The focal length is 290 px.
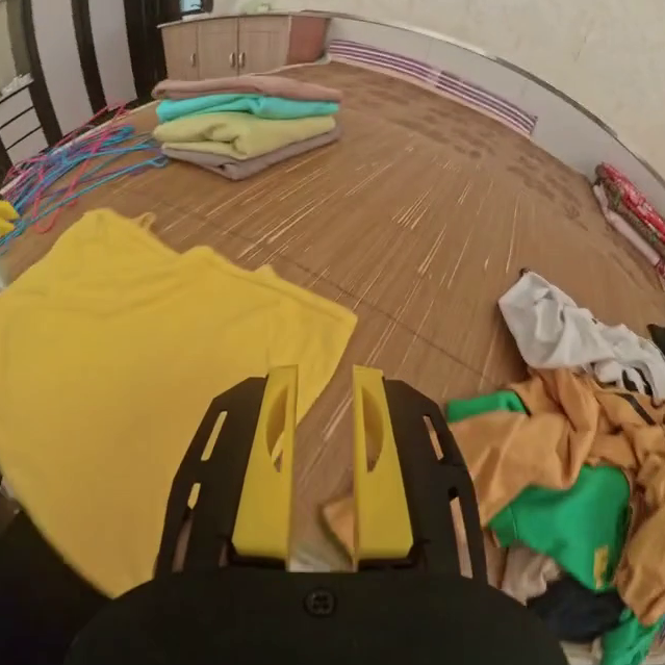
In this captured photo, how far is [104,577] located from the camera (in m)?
0.145

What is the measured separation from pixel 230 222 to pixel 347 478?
1.229 ft

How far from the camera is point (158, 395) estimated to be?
248 millimetres

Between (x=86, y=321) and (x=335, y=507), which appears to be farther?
(x=86, y=321)

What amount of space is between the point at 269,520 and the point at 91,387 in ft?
0.970

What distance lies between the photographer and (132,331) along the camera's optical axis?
279mm

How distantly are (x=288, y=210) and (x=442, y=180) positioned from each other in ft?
1.304

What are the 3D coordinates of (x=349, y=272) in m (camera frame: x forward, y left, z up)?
(0.386, -0.022, 0.080)

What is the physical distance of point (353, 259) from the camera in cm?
40.3

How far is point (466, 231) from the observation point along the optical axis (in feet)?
1.670

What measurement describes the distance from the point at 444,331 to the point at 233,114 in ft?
1.602

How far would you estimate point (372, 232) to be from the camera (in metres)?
0.445

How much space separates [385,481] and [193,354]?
0.861 feet

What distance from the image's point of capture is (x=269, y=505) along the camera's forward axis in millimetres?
61

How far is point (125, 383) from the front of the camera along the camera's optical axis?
247 mm

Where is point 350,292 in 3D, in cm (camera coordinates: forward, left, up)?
(36.6, -2.2, 5.0)

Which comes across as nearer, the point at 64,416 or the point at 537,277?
the point at 64,416

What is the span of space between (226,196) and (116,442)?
0.399 meters

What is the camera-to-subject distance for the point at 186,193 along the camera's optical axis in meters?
0.437

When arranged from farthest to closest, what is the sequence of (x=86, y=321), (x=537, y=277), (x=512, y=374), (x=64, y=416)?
(x=537, y=277) → (x=512, y=374) → (x=86, y=321) → (x=64, y=416)

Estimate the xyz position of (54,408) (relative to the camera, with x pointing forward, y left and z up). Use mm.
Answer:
(214, 293, -69)

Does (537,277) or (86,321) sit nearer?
(86,321)

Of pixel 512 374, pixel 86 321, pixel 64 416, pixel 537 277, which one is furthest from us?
pixel 537 277
